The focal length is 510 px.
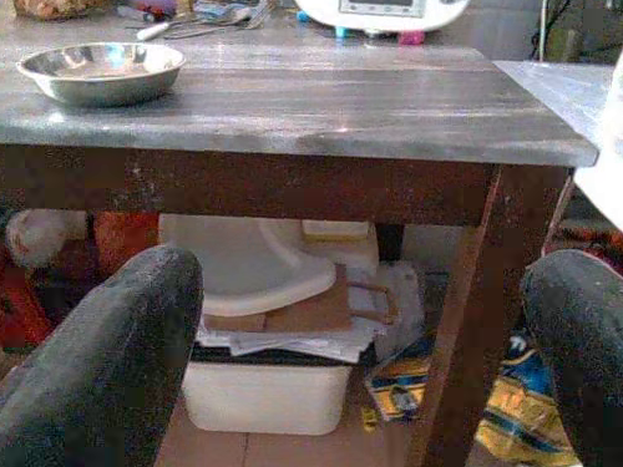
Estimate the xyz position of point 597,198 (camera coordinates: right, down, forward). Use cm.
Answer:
(22.3, -2.7, 38.9)

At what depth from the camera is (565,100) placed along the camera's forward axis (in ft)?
1.67

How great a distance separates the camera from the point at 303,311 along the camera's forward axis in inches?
34.62

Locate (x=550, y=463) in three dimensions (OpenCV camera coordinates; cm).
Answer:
(35.3, 34.1, 73.1)

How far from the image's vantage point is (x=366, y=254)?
3.267 ft

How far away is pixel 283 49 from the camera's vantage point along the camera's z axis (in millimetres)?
645

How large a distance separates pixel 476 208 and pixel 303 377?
1.697 feet

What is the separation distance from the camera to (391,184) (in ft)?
1.42

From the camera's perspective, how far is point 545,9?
2.625ft

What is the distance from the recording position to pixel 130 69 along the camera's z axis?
0.49 meters

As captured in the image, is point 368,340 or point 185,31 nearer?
point 185,31

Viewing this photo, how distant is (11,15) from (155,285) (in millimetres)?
736

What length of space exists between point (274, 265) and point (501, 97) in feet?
1.77

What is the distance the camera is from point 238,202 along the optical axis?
1.490 ft

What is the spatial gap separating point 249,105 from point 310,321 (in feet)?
1.62

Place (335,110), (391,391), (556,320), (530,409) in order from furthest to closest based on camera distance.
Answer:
(391,391) → (530,409) → (335,110) → (556,320)

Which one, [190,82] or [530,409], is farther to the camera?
[530,409]

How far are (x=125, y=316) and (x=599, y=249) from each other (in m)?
0.97

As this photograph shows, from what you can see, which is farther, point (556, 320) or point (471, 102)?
point (471, 102)

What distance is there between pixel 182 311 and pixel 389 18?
69.4 centimetres

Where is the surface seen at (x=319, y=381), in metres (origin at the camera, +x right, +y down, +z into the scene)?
(0.014, 0.255, 0.867)

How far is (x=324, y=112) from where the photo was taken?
43.3cm

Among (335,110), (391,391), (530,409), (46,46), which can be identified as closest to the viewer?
(335,110)
